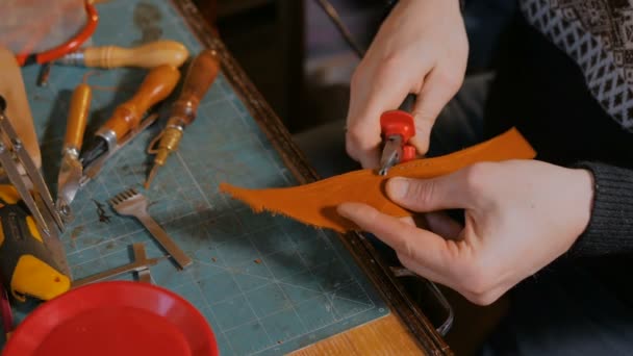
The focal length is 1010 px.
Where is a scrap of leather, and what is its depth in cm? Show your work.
Position in the image: (370, 184)
Opposite edges: (220, 191), (529, 147)
Size in the image = √((529 - 220)² + (191 - 147)²) = 312 px
Real size ≈ 21.6 cm
Depth = focal length · real size / size in the image = 1010 · 21.6 / 312 = 69.9 cm
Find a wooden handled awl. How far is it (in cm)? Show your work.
Position in the image: (184, 107)
Opposite edges: (145, 186), (213, 51)
Size in the image = √((213 - 145)² + (186 - 51)²) = 151 px
Real size ≈ 12.0 cm
Depth = focal length · real size / size in the image = 1010 · 12.0 / 151 = 80.3 cm
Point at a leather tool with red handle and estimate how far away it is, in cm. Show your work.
Position in the image: (396, 138)
Opposite edges: (385, 175), (400, 110)
Size in the image = √((400 - 385)² + (175 - 110)²) = 67 px
Real size ≈ 4.7 cm
Depth = focal length · real size / size in the image = 1010 · 4.7 / 67 = 70.9 cm
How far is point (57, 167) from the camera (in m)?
0.774
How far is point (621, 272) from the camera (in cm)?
79.7
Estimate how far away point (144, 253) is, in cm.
71.6
